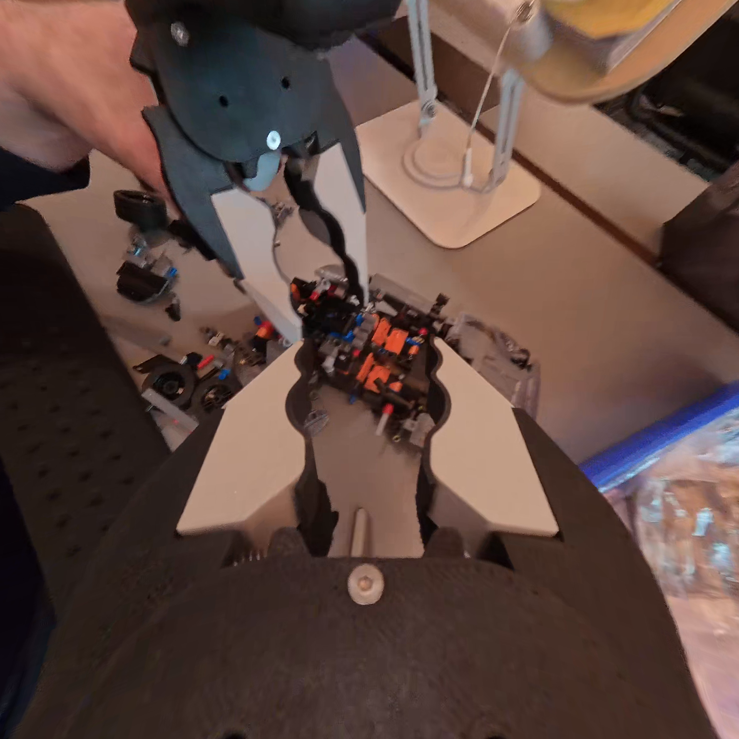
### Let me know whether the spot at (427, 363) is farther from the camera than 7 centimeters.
Yes.

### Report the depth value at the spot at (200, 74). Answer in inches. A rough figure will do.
Approx. 5 inches.

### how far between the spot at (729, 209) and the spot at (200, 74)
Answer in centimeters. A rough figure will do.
Approx. 42 centimeters.

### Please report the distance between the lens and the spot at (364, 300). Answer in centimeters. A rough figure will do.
Approx. 23 centimeters.

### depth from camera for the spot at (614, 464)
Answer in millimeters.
Approx. 165 millimeters.

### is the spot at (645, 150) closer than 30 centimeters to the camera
No.

